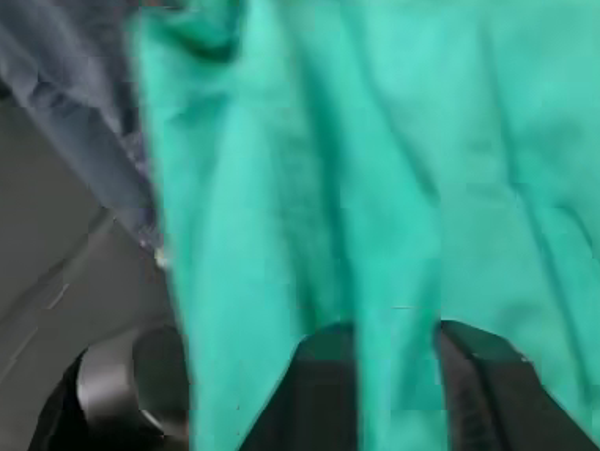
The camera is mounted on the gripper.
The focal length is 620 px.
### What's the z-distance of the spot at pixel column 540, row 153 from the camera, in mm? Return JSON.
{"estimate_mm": 149}

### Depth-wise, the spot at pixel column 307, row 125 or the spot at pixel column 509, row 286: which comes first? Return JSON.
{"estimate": "spot at pixel column 509, row 286"}

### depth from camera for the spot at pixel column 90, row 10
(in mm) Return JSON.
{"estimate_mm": 865}

